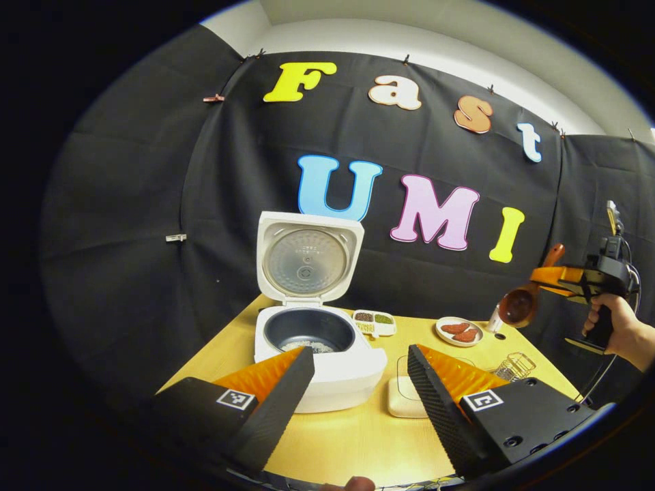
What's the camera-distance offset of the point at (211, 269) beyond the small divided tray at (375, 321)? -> by 18.0 cm
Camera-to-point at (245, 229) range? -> The point at (245, 229) sits about 87.0 cm away.
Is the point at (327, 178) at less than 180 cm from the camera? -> yes
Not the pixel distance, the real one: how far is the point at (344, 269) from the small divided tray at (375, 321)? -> They're about 32.2 cm apart.
